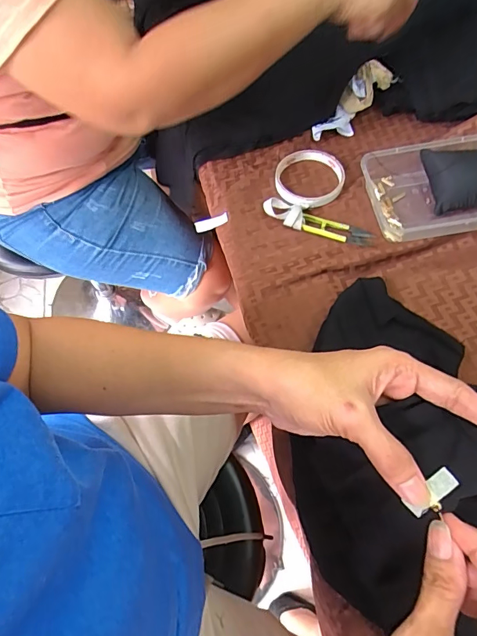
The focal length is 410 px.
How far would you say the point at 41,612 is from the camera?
0.228m

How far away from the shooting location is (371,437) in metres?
0.236

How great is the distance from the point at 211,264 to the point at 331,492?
0.469 m

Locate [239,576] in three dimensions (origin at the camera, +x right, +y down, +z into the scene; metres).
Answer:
(0.001, 0.327, 0.523)

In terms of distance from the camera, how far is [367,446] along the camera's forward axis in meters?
0.237

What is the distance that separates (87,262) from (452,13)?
24.47 inches

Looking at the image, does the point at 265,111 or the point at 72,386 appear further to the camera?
the point at 265,111

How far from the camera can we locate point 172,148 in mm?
608

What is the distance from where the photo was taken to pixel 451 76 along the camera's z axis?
531mm

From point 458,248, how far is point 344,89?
0.859ft

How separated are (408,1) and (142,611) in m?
0.589

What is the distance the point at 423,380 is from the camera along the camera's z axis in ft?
0.838

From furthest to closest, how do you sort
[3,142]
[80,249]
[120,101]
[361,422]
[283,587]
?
[283,587], [80,249], [3,142], [120,101], [361,422]

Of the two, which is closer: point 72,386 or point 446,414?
point 446,414

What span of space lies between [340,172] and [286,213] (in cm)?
10.1

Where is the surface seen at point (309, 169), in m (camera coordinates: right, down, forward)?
(0.091, -0.191, 0.531)

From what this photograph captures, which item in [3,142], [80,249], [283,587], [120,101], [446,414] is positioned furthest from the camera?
[283,587]

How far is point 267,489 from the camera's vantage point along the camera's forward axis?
3.252 ft

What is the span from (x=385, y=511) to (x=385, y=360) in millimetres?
164

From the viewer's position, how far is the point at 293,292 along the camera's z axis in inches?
17.99

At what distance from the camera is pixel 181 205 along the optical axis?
0.752 m

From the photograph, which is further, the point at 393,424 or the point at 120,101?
the point at 120,101

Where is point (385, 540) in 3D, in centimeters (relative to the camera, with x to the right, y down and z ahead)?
(12.1, 18.4, 34.2)
